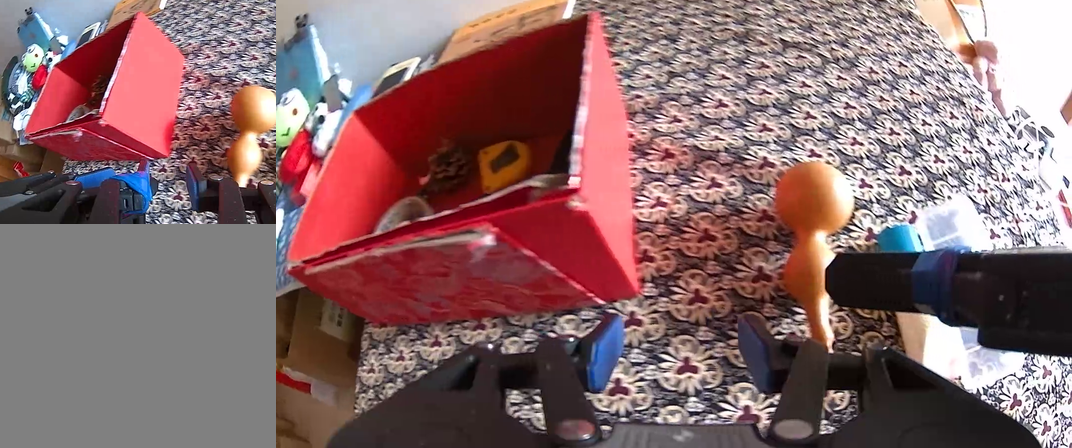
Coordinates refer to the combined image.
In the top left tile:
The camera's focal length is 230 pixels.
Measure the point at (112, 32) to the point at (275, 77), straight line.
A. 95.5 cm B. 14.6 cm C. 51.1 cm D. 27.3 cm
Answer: D.
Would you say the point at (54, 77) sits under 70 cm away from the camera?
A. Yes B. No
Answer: A.
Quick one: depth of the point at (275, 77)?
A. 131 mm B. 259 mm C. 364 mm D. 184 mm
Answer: B.
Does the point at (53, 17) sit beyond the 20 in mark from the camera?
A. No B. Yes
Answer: B.
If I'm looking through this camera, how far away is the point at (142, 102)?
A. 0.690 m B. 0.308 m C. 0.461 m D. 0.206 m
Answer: B.
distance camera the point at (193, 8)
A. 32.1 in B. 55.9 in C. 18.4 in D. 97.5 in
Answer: C.
